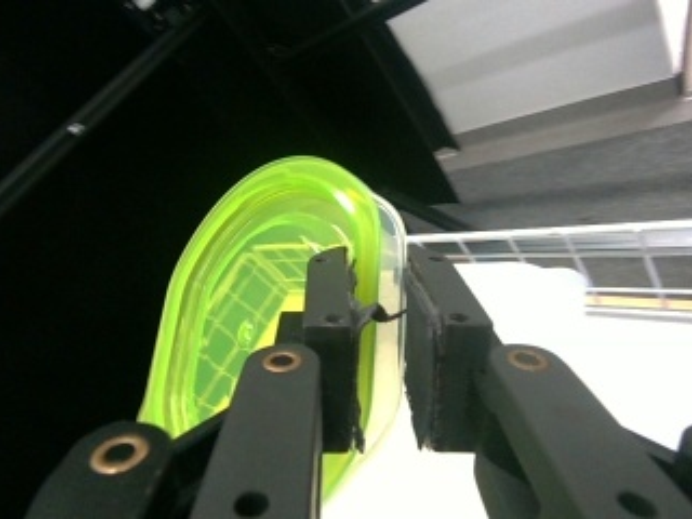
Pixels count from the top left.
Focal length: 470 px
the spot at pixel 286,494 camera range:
5 cm
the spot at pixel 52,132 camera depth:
99 cm
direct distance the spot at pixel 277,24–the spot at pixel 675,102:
124 cm
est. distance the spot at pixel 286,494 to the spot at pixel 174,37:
127 cm
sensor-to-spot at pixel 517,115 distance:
178 cm
